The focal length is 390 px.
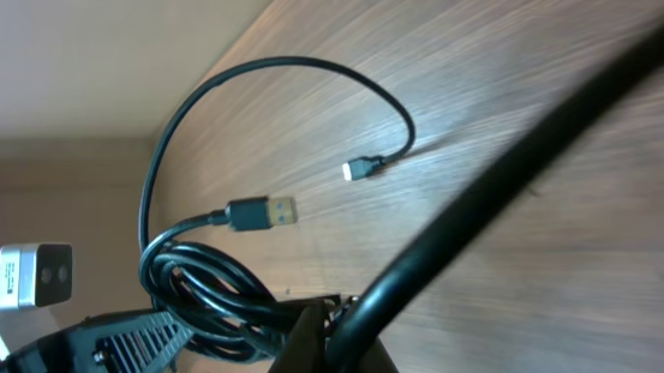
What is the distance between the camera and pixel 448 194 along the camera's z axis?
1.055ft

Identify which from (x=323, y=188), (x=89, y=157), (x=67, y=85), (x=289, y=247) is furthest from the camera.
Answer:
(x=89, y=157)

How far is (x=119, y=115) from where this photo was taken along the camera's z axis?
81.6cm

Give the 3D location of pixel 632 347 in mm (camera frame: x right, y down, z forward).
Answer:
(181, 97, 231)

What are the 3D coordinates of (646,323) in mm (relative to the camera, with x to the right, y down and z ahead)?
(185, 80, 224)

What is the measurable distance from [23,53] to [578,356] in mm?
703

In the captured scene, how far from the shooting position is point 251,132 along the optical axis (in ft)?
1.881

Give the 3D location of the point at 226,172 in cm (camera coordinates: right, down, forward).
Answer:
(-17.7, -2.4, 65.6)

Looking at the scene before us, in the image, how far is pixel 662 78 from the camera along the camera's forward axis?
20.7cm

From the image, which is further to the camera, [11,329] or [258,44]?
[258,44]

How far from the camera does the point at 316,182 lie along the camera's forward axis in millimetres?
461

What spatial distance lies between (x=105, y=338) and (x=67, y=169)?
0.803 metres

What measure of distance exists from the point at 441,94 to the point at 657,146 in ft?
0.489

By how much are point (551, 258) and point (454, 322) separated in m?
0.105

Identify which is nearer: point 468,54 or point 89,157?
point 468,54

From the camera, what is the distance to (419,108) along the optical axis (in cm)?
33.4

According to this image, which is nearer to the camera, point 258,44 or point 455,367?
point 455,367

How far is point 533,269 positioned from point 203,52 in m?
0.552

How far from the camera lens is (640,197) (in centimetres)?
22.0

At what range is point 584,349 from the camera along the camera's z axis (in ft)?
0.827

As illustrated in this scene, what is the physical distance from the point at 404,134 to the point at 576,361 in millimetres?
213

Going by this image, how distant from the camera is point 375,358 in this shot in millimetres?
68

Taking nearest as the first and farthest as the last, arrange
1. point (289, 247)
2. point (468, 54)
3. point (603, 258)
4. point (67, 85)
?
point (603, 258) < point (468, 54) < point (289, 247) < point (67, 85)
